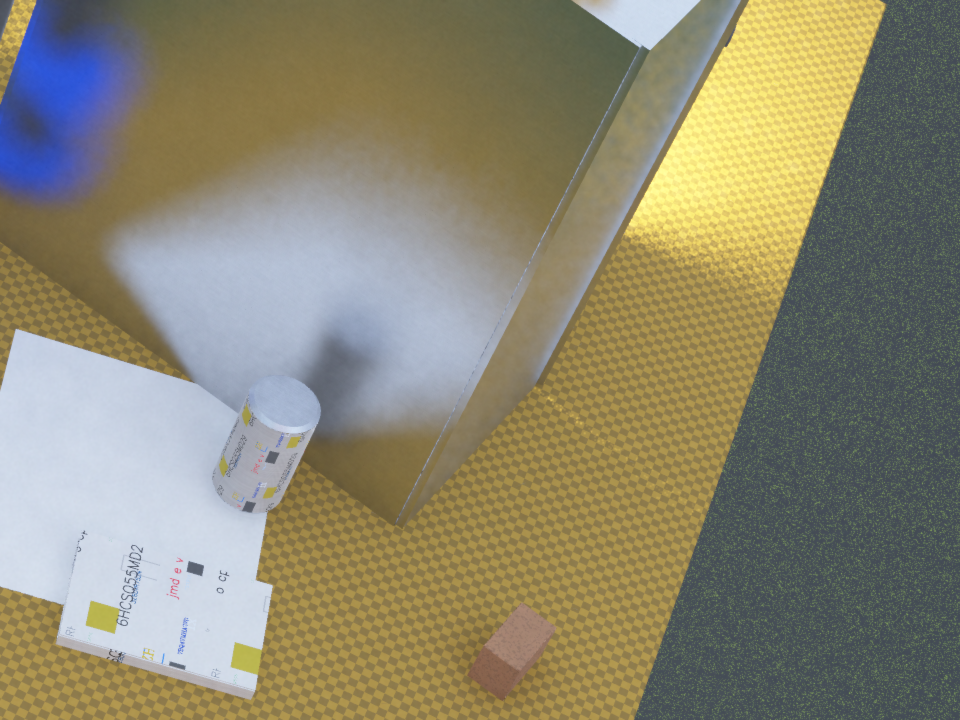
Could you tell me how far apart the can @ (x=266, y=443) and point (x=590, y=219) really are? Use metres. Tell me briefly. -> Going straight from the can @ (x=266, y=443) to point (x=590, y=219) covers 0.34 m.
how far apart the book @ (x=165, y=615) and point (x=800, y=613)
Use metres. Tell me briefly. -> From the book @ (x=165, y=615) to point (x=800, y=613) it is 1.49 m.
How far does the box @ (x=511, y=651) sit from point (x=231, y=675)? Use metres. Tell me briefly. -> Point (x=231, y=675) and the box @ (x=511, y=651) are 0.25 m apart.
